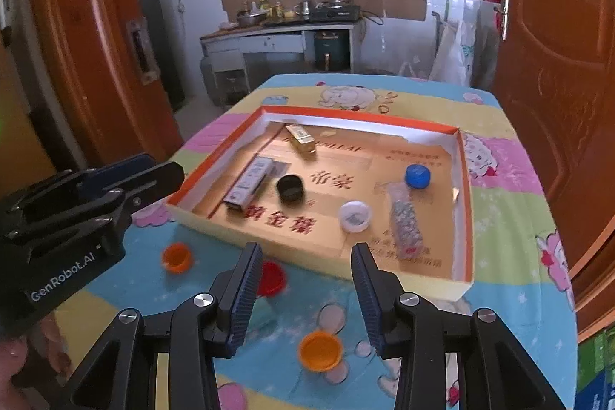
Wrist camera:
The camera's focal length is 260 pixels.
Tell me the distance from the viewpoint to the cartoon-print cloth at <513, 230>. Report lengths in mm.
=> 212
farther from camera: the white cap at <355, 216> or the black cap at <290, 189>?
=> black cap
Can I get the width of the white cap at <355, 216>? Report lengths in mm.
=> 30
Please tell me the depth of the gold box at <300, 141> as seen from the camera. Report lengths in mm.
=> 330
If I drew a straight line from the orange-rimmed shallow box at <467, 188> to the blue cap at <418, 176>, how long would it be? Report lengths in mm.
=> 57
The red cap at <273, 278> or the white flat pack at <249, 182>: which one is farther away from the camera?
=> white flat pack
